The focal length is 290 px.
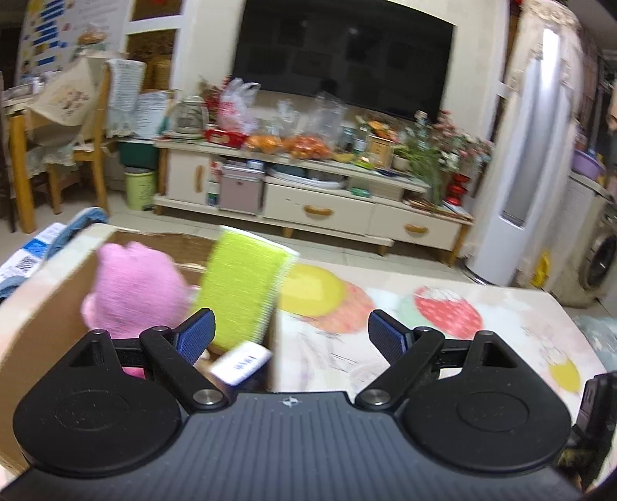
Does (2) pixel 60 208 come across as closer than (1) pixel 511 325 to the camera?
No

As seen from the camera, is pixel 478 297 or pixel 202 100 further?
pixel 202 100

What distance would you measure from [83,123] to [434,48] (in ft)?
5.566

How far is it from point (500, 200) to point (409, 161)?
1.489 feet

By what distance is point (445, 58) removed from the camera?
101.0cm

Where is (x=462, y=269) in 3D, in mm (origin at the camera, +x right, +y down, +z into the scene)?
(819, 136, 1235)

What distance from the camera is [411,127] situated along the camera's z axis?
120.8 centimetres

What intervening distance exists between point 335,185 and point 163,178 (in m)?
0.782

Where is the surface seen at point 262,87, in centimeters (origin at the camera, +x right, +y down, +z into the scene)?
(-15.1, -70.5, 116.2)

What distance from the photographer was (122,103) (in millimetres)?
1038

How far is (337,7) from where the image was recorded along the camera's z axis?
0.959 m

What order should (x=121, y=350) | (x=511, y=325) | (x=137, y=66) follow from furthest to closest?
1. (x=137, y=66)
2. (x=511, y=325)
3. (x=121, y=350)

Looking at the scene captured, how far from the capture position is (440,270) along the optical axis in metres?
1.204

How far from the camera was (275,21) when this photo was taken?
1.010 meters

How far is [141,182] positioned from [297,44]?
0.984 meters

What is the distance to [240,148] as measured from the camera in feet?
3.559

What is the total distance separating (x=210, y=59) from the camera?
1.179 m

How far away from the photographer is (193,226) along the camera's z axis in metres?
1.266

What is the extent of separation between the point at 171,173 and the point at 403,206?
3.335 feet

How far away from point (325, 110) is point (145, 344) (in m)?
1.118

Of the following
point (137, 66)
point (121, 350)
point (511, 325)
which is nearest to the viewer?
point (121, 350)

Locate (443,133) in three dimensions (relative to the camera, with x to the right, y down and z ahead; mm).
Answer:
(687, -509, 1137)

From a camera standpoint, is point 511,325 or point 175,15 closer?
point 511,325
